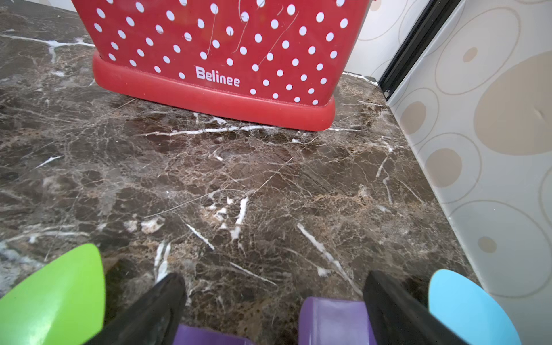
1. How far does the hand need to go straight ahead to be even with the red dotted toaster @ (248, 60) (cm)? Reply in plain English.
The forward offset of the red dotted toaster @ (248, 60) from the gripper's fingertips along the gripper's axis is 14.1 centimeters.
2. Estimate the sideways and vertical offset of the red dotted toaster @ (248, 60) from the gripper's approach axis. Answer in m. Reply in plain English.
The in-plane displacement from the gripper axis to the red dotted toaster @ (248, 60) amounts to 0.027 meters left and 0.094 meters up.
